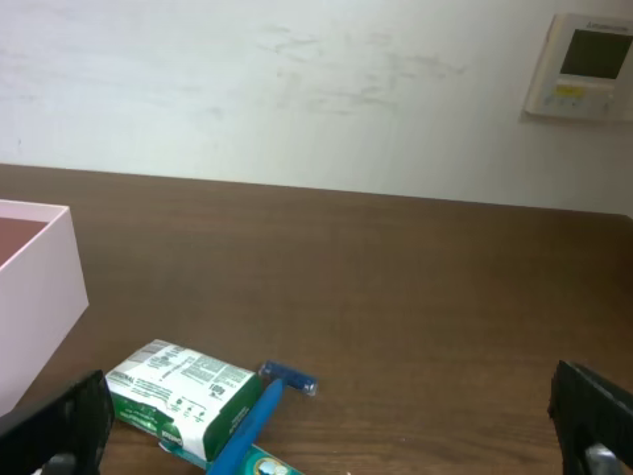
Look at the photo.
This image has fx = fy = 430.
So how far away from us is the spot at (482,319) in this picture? 40 centimetres.
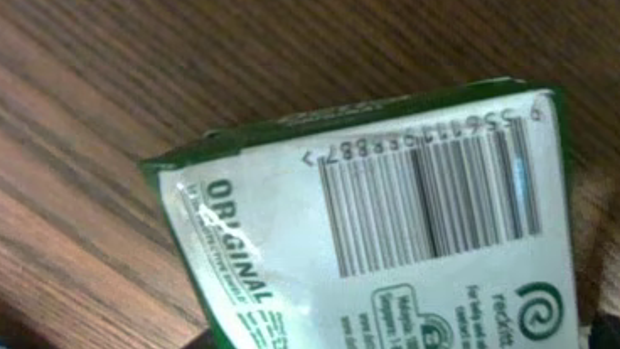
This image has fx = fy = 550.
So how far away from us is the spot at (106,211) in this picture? 11 centimetres.
